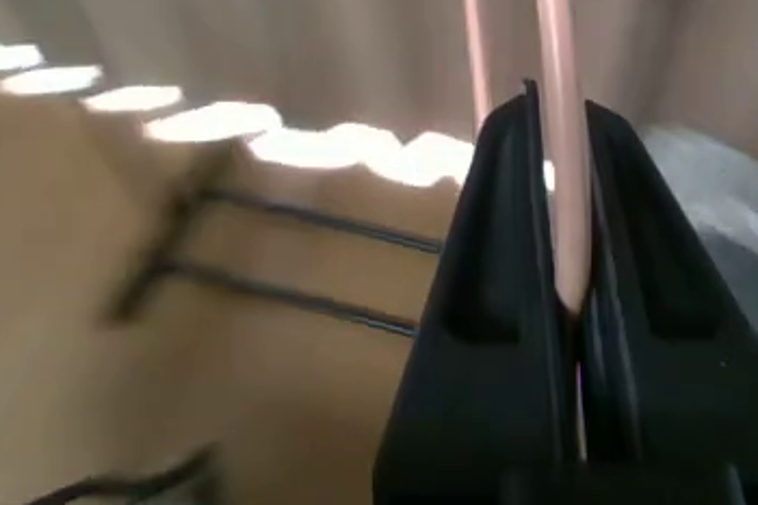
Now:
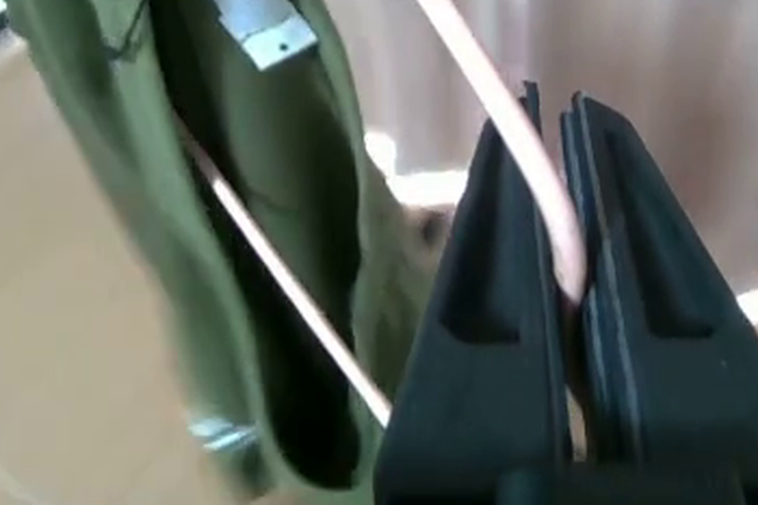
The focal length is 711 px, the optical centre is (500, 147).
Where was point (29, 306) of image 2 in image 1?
out of view
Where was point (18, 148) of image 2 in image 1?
out of view
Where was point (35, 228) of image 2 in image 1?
out of view
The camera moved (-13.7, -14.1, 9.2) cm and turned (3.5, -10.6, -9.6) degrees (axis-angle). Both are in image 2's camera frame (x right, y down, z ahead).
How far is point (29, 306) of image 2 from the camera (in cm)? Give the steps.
In image 1: out of view, so can't triangulate
Depth by eye ≈ 122.9 cm
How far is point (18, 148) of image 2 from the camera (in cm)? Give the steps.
In image 1: out of view, so can't triangulate
Depth by eye ≈ 142.3 cm
